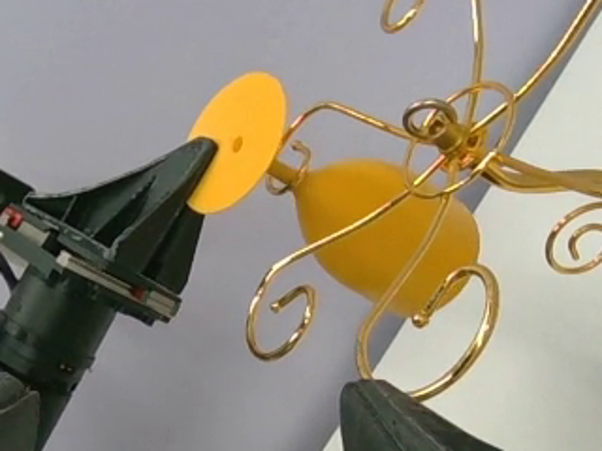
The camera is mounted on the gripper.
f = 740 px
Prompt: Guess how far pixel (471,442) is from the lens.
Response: 10.6 centimeters or so.

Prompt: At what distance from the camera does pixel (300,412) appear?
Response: Maybe 81.2 centimeters.

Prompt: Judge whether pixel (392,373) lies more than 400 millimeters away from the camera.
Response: yes

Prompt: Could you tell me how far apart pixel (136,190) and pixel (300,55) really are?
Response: Looks like 38.7 centimeters.

